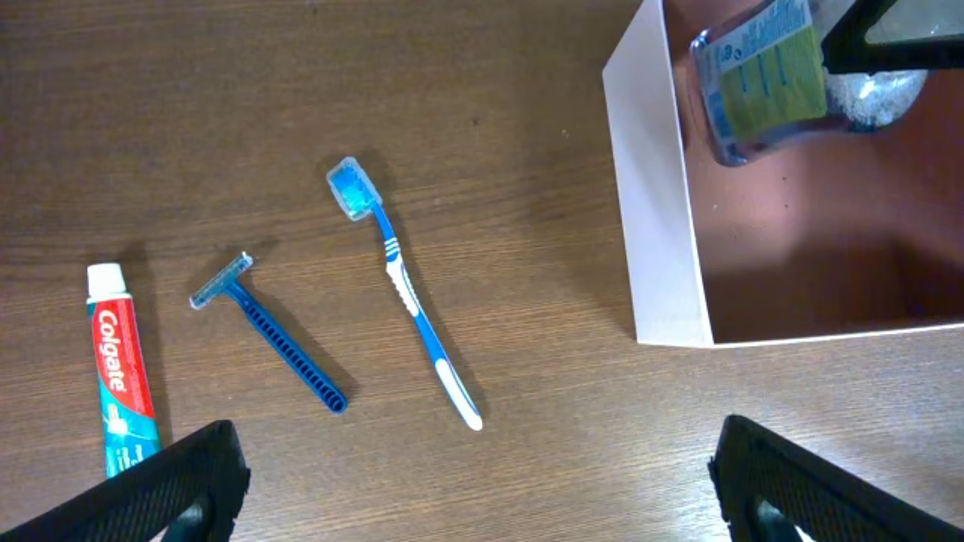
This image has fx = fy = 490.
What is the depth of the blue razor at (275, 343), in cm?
30.3
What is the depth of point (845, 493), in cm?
6.4
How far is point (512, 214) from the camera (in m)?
0.327
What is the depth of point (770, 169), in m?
0.340
